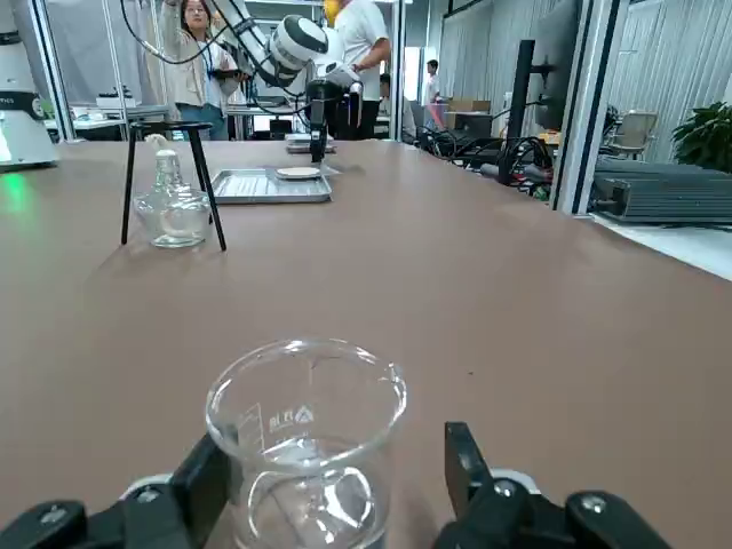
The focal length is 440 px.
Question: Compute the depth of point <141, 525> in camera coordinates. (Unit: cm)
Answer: About 8.8 centimeters from the camera.

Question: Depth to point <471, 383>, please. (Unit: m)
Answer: About 0.259 meters.

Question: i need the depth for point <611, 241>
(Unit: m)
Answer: About 0.538 meters from the camera.

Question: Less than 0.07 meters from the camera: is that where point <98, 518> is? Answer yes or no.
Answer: No

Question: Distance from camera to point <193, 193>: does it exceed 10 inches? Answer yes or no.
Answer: Yes

